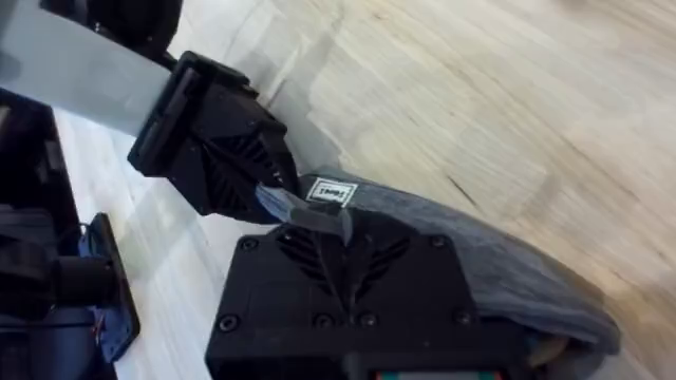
Give me the depth of the spot at [152, 116].
A: 28.9 cm
B: 62.2 cm
-> A
Is the spot at [142, 219] nearer the camera than the spot at [47, 240], or is it the reverse?
A: the spot at [142, 219]
B: the spot at [47, 240]
-> A
Depth to the spot at [8, 63], please.
A: 23.6 cm
B: 37.9 cm
C: 14.7 cm
-> A
If I drew a straight line from the spot at [407, 177] to the spot at [8, 63], how long would it be?
A: 26.8 cm
B: 6.4 cm
C: 55.0 cm
D: 13.1 cm
-> A
Find the distance between the spot at [152, 116] and the spot at [324, 136].
A: 22.6 cm
B: 13.9 cm
-> B
Estimate how far from the lens the spot at [324, 136] is.
A: 34.6 cm
B: 19.0 cm
-> A
Please give distance of the spot at [142, 219] from the spot at [380, 150].
A: 13.6 cm
B: 21.9 cm
C: 35.4 cm
-> C
Estimate the camera's range to the spot at [407, 177].
A: 13.4 cm
B: 6.2 cm
C: 29.2 cm
-> C
